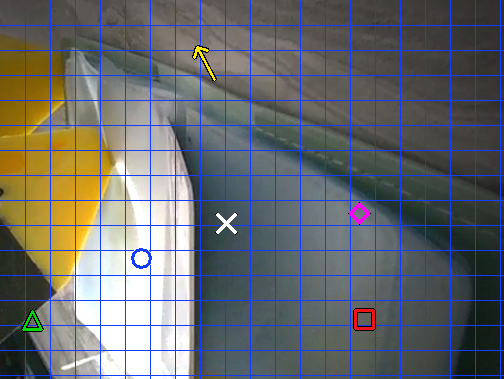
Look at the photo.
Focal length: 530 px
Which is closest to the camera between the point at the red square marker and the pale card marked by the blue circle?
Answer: The point at the red square marker
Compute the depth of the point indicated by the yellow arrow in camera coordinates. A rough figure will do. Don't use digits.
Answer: Four inches
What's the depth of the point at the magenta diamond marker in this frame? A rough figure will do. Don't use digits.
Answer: Three inches
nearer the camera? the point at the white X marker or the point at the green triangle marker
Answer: The point at the white X marker
